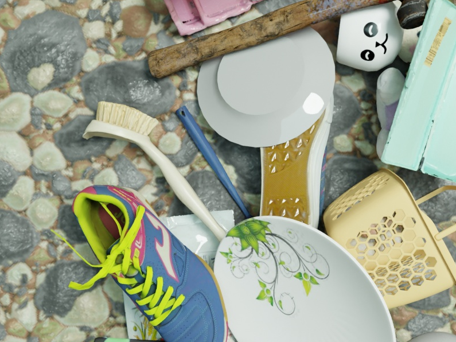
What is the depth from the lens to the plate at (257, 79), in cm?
63.2
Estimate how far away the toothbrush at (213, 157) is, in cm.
66.1
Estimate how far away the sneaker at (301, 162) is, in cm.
64.6
